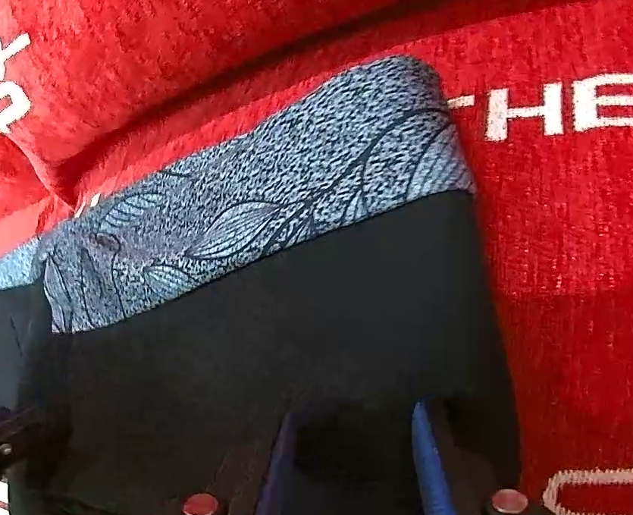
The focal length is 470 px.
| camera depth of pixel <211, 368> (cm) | 17.2 |
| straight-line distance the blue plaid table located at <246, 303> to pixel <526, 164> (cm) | not visible |
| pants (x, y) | <271, 359> |
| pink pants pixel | not in this picture |
